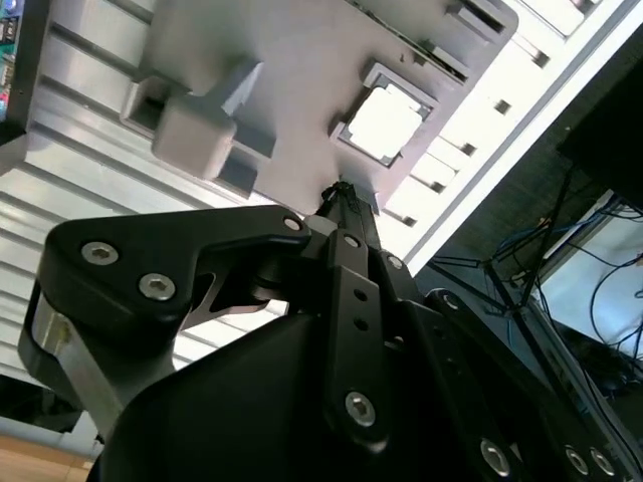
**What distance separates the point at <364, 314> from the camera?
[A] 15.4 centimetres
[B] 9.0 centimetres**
[B] 9.0 centimetres

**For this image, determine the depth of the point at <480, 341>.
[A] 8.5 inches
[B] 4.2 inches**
[B] 4.2 inches

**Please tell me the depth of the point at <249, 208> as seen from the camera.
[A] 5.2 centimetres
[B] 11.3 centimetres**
[B] 11.3 centimetres

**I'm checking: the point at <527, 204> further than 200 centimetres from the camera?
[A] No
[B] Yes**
[A] No

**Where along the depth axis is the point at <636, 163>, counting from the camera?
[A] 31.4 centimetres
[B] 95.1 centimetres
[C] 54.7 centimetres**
[B] 95.1 centimetres

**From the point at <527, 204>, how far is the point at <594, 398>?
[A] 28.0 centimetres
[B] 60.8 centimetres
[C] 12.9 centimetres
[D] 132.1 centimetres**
[B] 60.8 centimetres

